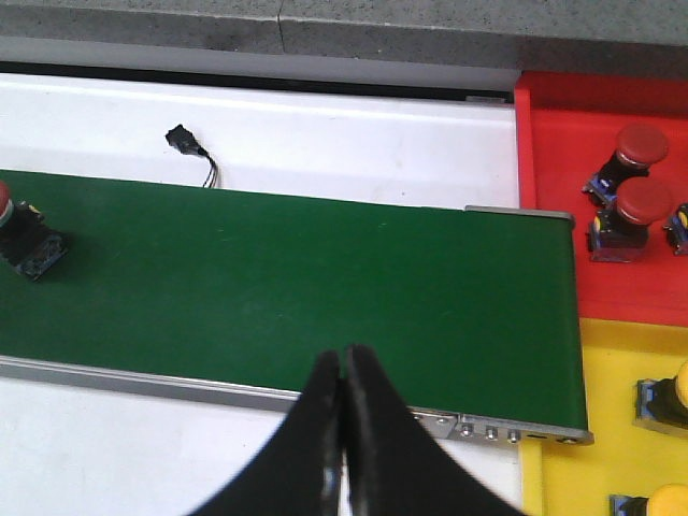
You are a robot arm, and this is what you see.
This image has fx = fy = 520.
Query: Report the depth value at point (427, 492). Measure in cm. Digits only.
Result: 6.4
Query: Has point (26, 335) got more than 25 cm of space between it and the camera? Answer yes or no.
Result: Yes.
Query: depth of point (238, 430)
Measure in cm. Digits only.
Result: 39.0
